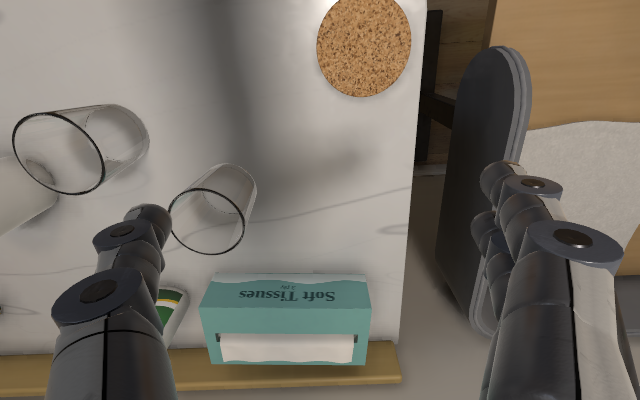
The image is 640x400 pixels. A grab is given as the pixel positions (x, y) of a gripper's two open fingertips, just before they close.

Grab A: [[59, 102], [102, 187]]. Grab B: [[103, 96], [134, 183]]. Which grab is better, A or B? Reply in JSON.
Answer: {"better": "A", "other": "slips"}

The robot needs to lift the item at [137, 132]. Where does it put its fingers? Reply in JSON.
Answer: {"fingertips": [[50, 104], [109, 185]]}

